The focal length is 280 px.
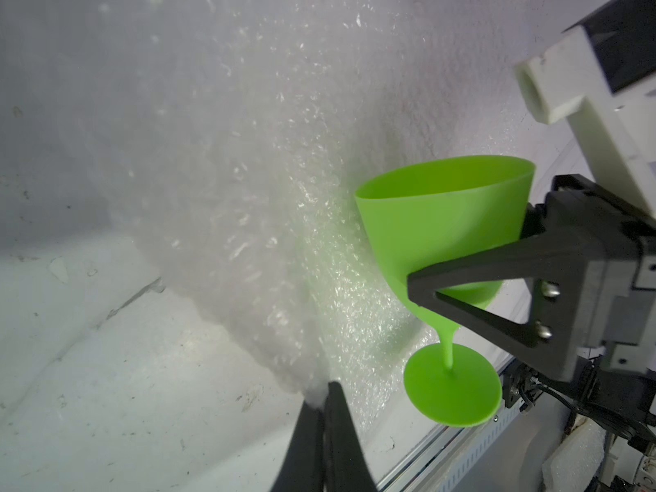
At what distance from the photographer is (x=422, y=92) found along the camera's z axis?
0.21 m

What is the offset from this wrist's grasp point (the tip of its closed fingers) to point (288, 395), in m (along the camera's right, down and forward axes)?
(-0.030, 0.054, 0.110)

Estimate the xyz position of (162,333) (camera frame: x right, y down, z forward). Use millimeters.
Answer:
(-89, 44, 150)

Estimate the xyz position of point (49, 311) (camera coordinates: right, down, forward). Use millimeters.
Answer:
(-123, 27, 123)

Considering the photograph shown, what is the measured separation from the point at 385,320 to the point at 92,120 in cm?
22.9

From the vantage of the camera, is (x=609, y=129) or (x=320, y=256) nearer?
(x=609, y=129)

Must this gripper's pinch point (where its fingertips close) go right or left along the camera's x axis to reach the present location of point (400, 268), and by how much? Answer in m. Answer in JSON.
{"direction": "right", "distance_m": 0.044}

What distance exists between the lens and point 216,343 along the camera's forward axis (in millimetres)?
167

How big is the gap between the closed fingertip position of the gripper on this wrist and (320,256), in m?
0.11

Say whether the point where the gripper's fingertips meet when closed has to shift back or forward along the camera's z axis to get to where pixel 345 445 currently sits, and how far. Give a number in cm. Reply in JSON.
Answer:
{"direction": "back", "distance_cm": 2.8}

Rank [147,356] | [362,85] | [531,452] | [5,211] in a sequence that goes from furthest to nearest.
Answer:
[531,452] → [362,85] → [147,356] → [5,211]

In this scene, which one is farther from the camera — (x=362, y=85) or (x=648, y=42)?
(x=362, y=85)

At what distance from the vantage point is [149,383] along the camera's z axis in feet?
0.50

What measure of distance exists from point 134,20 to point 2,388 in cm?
15.9

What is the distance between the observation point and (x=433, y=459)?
35.5 centimetres

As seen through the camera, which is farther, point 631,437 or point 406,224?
point 631,437

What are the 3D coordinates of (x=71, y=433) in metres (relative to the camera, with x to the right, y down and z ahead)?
(-0.126, 0.087, 0.137)

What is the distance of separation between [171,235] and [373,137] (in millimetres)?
142

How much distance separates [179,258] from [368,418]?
22.2 cm

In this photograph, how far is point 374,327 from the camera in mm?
241

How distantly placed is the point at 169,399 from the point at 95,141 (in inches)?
5.17

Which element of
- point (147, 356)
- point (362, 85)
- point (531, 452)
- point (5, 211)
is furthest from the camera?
point (531, 452)

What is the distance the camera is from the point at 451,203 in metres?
0.14

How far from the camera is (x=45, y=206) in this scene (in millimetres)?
115

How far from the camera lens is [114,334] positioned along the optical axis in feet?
0.45

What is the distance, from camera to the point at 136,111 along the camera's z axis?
0.12 meters

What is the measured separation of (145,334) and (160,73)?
0.395 ft
